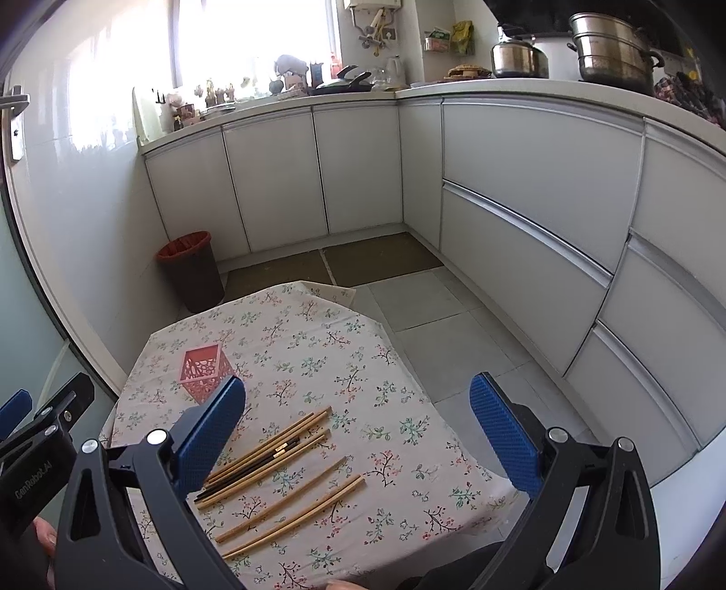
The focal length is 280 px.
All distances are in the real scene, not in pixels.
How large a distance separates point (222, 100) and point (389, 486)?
1.970m

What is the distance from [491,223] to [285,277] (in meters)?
0.899

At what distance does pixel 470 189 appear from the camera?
0.819m

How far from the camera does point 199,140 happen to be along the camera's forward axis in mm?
922

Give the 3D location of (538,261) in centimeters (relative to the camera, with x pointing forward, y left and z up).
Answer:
(61.5, -46.7, 10.2)

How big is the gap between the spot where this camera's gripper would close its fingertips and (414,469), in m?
0.292

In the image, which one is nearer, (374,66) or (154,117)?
(154,117)

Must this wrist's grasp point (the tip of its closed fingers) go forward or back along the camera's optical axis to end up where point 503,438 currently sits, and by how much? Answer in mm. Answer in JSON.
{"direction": "back", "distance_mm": 48}

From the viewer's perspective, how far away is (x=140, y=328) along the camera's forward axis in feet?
2.553

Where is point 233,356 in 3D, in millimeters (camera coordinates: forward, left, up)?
(536, 259, -115)

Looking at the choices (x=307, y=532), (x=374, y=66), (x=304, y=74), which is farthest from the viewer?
(x=374, y=66)

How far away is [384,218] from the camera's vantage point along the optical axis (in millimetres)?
1413

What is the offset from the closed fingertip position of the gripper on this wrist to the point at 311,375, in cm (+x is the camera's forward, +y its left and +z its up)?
(35.7, 8.5, -9.7)

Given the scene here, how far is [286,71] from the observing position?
1.080m

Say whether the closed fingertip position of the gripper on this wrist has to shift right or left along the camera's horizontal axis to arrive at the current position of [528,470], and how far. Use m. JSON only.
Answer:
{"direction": "right", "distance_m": 0.050}

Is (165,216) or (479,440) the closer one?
(479,440)

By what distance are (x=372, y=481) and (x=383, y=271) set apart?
980 millimetres

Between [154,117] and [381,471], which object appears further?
[154,117]

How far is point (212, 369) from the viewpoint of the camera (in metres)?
0.445

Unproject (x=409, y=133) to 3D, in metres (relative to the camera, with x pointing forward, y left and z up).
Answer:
(1.072, -0.225, 0.745)

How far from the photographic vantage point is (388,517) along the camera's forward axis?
28.0 centimetres

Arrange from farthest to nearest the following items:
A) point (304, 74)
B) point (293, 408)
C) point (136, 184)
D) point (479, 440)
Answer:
point (304, 74), point (136, 184), point (479, 440), point (293, 408)

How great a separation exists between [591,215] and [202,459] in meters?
0.672

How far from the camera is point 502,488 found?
296 millimetres

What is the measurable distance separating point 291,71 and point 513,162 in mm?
1313

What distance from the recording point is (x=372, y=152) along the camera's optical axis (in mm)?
1181

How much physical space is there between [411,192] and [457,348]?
78.4 cm
